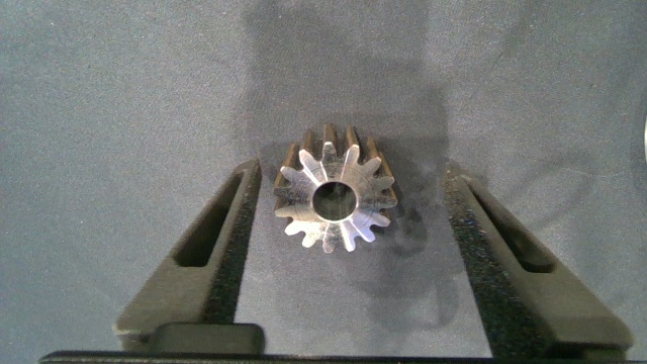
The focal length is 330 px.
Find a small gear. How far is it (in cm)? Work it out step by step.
Position in the image: (334, 190)
Edges: (332, 125), (337, 244)
Apparent size = sqrt((337 - 332)^2 + (244 - 125)^2) = 119 px
Actual size ≈ 4.4 cm
Distance = focal length * actual size / apparent size = 330 * 4.4 / 119 = 12.2 cm
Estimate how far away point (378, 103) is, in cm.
12.5
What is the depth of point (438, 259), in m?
0.154
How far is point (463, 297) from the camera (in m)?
0.163
